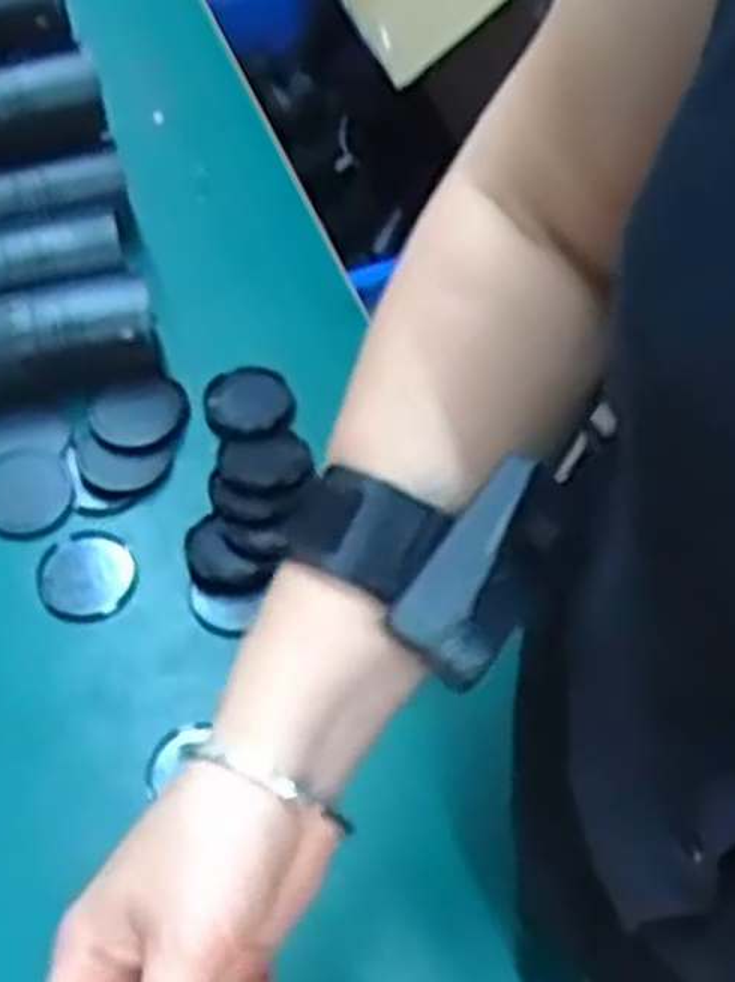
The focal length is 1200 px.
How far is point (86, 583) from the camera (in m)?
0.603
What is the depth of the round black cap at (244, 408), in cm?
66.0
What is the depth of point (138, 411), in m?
0.650
